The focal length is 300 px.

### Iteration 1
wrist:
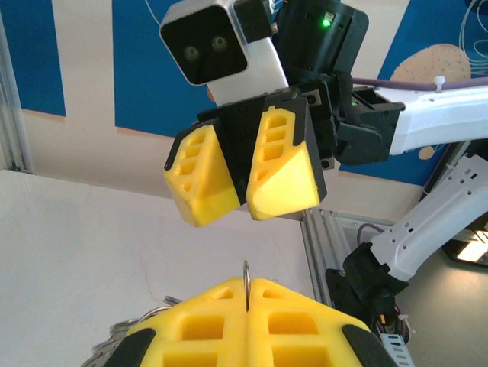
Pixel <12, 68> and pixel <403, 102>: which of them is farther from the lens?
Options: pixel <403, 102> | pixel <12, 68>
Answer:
pixel <12, 68>

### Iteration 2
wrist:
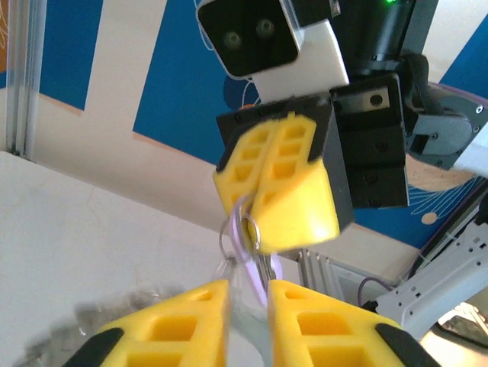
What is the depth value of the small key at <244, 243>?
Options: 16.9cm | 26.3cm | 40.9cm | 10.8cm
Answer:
10.8cm
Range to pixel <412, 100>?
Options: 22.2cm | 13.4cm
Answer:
22.2cm
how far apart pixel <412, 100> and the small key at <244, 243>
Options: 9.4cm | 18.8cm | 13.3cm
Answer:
18.8cm
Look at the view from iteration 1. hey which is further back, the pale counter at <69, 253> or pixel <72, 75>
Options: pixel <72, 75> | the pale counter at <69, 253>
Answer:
pixel <72, 75>
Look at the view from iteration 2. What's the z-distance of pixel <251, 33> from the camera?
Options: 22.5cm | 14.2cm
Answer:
14.2cm
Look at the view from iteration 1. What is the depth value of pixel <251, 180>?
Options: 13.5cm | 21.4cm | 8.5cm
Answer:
13.5cm
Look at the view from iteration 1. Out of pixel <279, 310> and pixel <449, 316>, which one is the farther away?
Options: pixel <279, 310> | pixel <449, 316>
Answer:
pixel <449, 316>
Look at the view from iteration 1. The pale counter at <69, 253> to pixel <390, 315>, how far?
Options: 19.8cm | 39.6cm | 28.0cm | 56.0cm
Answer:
56.0cm
